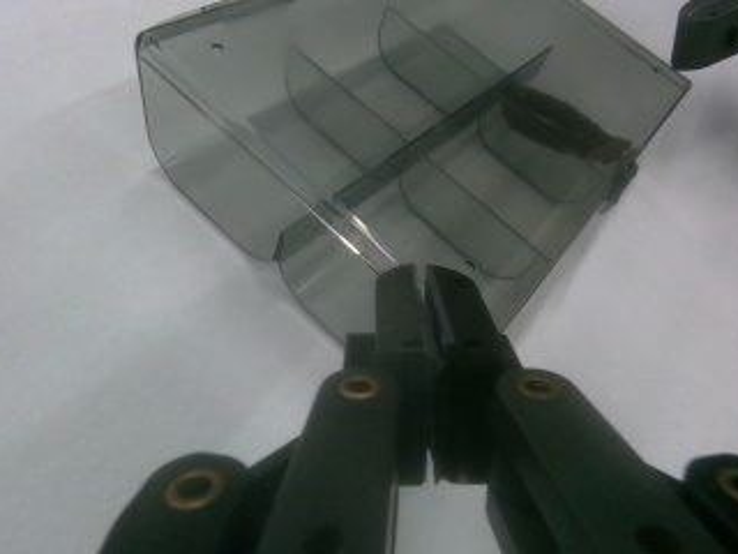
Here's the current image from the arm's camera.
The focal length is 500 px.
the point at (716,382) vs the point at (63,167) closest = the point at (63,167)
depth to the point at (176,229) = 16.1 centimetres
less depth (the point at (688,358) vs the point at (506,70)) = the point at (688,358)
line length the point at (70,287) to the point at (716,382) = 23.3 centimetres
